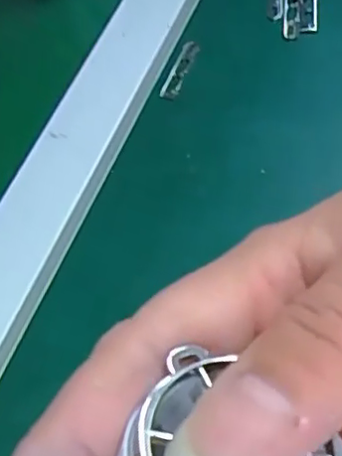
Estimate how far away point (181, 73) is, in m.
0.342
